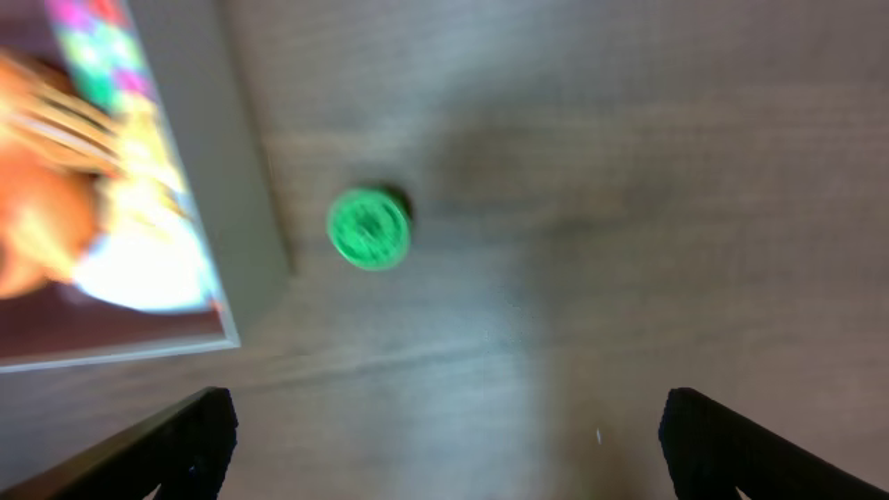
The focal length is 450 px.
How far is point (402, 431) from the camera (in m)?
0.374
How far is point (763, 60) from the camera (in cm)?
26.4
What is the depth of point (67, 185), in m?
0.270
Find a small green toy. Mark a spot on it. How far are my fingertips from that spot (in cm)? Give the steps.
Where the fingertips would meet: pixel (439, 413), depth ≈ 9.5 cm
Small green toy: pixel (368, 220), depth ≈ 28.9 cm
Forward = object depth - fingertip depth = 28.9 - 9.5 = 19.4 cm
Right of the fingertips ≈ -4.6 cm
Down from the fingertips ≈ -5.3 cm
Total distance = √(forward² + right² + down²) = √(19.4² + (-4.6)² + (-5.3)²) = 20.6 cm
